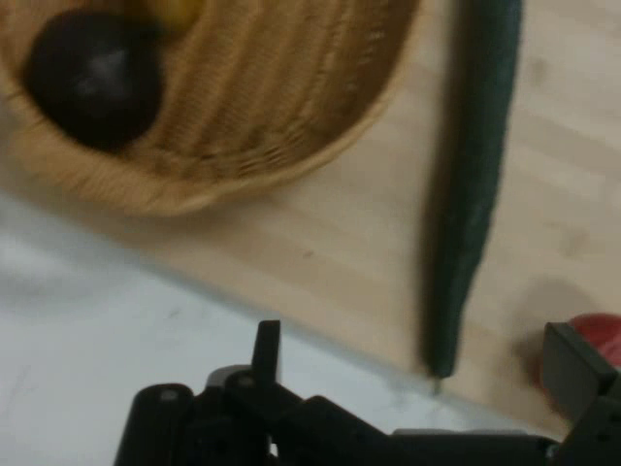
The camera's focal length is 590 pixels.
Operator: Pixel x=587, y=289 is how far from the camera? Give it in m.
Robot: Somewhere near 0.419 meters.
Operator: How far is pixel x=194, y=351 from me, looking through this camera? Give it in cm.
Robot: 37.0 centimeters or so.
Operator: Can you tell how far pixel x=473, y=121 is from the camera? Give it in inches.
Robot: Looks like 16.0 inches.
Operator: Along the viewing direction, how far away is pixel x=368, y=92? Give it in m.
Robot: 0.386 meters or so.
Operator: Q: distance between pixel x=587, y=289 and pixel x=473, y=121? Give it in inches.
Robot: My estimate is 5.7 inches.
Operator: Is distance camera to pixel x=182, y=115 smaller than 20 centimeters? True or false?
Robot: False.
